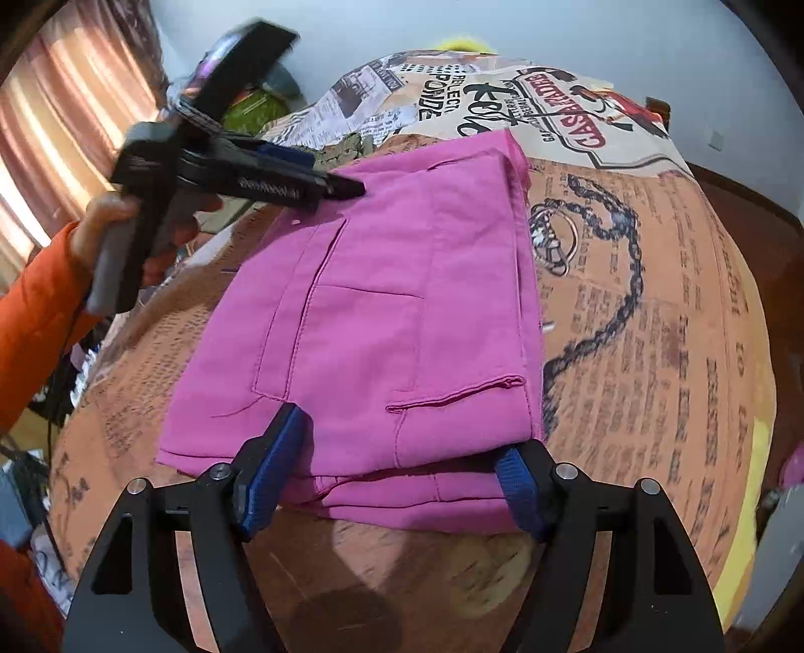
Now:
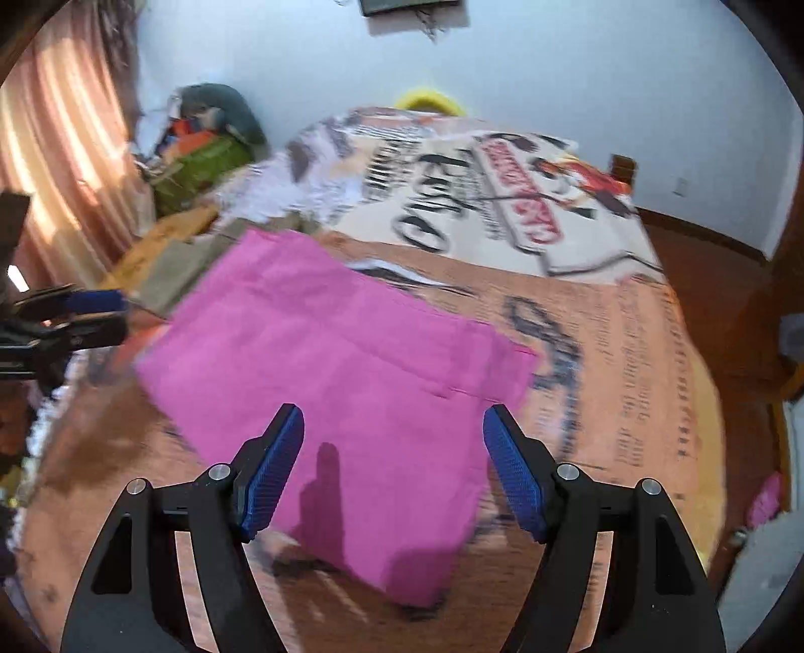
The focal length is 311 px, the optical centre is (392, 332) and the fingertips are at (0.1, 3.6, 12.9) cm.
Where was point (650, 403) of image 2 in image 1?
[701, 261]
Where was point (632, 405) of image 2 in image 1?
[686, 259]
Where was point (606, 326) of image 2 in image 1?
[653, 201]
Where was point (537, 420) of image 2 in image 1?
[608, 261]
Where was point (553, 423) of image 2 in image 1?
[621, 263]
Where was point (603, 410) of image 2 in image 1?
[662, 260]
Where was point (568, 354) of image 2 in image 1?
[625, 214]
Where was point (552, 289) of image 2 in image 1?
[603, 174]
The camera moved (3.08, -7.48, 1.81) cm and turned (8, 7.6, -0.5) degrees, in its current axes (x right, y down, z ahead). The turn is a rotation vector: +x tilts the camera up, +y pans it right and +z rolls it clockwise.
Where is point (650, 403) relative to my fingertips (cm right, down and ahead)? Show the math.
Same point in image 1: (701, 261)
Lens distortion: too large to triangulate
Depth by eye ≈ 14.9 cm
Right of the camera ≈ 17.2 cm
Down from the camera ≈ 4.7 cm
From the fingertips = (right, down, depth) - fingertips = (17.2, 4.7, 14.9) - (0.1, 3.6, 12.9) = (17.1, 1.1, 2.0) cm
Between the fingers? no
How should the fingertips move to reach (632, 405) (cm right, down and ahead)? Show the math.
Same point in image 1: (686, 259)
Lens distortion: too large to triangulate
Depth by eye ≈ 15.3 cm
Right of the camera ≈ 15.6 cm
Down from the camera ≈ 4.7 cm
From the fingertips = (right, down, depth) - fingertips = (15.6, 4.7, 15.3) - (0.1, 3.6, 12.9) = (15.5, 1.1, 2.4) cm
Between the fingers? no
